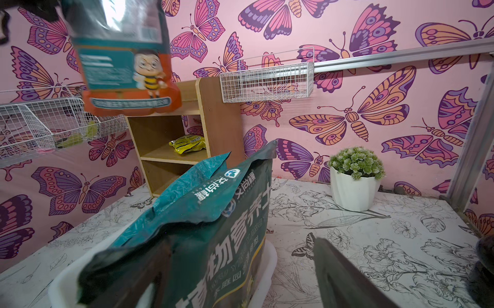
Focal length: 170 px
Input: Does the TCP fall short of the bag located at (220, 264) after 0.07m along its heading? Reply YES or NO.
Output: NO
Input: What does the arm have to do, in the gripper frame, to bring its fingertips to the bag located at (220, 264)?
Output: 2.0cm left, then 5.8cm down, then 2.8cm forward
